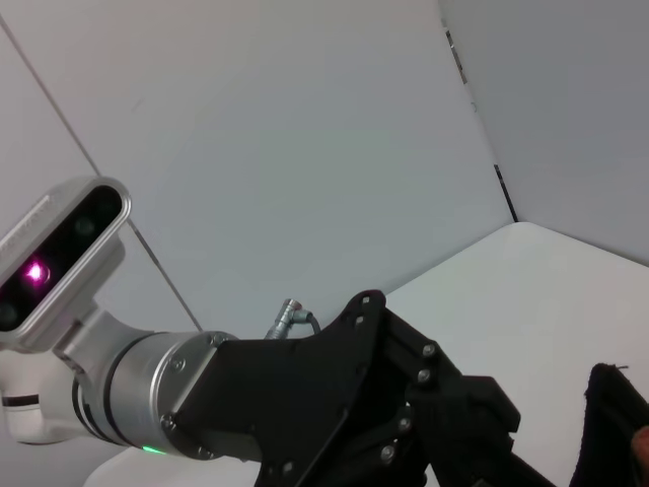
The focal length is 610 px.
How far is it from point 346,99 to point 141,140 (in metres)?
0.228

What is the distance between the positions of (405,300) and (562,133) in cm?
24.8

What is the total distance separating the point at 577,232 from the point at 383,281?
0.231 metres

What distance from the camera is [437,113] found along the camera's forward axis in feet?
2.410

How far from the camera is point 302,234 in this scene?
724 mm

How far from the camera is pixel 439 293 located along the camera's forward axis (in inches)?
27.53

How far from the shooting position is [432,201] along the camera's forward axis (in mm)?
764

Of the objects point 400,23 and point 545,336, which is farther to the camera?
point 400,23

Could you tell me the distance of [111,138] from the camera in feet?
2.076

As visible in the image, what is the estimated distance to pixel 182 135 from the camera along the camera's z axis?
2.140 ft

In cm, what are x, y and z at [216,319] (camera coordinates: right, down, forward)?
(-13.5, 8.7, 72.1)

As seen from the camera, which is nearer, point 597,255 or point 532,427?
point 532,427

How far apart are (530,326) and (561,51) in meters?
0.252

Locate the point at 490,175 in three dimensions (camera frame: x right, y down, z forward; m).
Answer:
(0.201, -0.089, 0.779)

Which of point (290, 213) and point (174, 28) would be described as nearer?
point (174, 28)

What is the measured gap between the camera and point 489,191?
0.784m

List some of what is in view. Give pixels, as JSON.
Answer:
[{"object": "bag", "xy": [613, 416]}]

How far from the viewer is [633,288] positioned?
1.852 feet
